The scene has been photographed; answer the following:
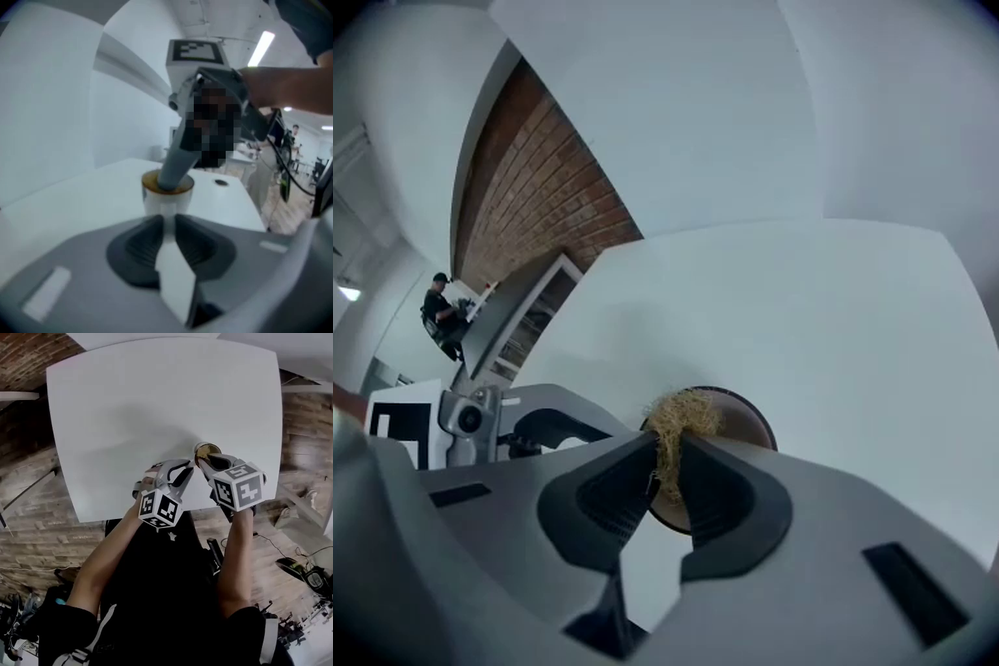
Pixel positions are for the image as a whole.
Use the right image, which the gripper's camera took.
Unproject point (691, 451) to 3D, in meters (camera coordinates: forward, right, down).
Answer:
(0.091, 0.013, 0.061)

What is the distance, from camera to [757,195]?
0.935ft

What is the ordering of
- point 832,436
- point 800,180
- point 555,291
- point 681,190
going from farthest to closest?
point 555,291 > point 681,190 > point 800,180 > point 832,436

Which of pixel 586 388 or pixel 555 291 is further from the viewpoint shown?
pixel 555 291

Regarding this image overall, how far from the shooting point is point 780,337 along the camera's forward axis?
0.652 ft

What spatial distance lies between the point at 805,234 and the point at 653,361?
0.32m

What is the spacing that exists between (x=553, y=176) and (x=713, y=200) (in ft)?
2.19

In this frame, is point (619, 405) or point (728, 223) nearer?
point (619, 405)

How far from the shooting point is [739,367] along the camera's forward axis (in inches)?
7.96

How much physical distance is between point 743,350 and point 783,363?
0.150 feet

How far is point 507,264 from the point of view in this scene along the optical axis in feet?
4.65

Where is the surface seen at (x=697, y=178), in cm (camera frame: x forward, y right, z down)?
(30.3, 5.7, -28.2)

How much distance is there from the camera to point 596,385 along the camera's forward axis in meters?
0.28

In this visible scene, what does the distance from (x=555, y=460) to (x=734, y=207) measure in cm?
42.4

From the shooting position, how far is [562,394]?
140 millimetres

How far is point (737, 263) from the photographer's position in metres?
0.29

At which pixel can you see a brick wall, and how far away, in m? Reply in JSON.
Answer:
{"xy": [533, 195], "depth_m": 0.683}

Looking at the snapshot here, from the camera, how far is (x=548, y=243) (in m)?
0.97
